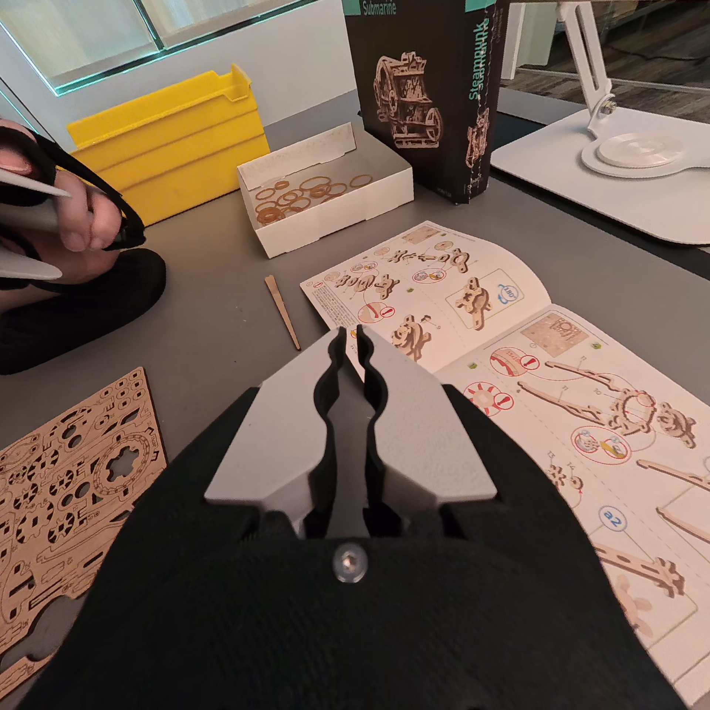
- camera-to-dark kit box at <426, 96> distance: 259 mm
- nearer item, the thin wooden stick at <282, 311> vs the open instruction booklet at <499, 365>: the open instruction booklet
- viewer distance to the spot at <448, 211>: 297 mm
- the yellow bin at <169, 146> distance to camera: 369 mm
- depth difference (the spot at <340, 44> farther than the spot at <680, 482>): 2044 mm
